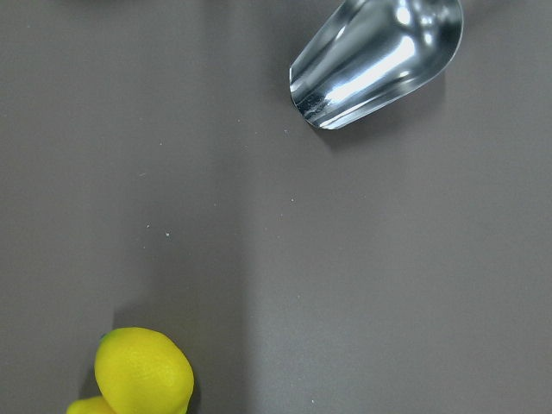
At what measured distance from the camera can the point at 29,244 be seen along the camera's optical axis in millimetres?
373

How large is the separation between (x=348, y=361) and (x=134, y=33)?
358 millimetres

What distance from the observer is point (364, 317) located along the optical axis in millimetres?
355

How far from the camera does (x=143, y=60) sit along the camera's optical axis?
36.9cm

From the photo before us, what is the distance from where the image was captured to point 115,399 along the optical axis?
309mm

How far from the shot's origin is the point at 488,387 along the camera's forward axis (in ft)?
1.14

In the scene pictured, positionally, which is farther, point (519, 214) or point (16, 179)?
point (16, 179)

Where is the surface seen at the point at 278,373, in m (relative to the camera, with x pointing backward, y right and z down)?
(-0.358, 0.001, 0.151)

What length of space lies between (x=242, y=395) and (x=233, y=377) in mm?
18

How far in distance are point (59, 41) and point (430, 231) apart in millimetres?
385

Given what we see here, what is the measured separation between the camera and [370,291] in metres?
0.35

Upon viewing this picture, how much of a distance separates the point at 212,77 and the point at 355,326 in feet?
0.85

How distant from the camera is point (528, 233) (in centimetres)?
34.8

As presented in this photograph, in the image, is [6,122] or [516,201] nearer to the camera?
[516,201]

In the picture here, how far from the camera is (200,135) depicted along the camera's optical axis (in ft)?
1.20

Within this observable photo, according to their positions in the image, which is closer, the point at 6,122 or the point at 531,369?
the point at 531,369

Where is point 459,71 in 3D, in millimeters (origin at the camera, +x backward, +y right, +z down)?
(-353, 161, -119)

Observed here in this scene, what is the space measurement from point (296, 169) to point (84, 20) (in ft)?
0.80

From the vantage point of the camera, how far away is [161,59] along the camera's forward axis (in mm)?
368

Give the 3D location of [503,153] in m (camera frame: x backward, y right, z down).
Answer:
(-0.350, 0.199, -0.046)

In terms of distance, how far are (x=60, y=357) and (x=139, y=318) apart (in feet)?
0.27
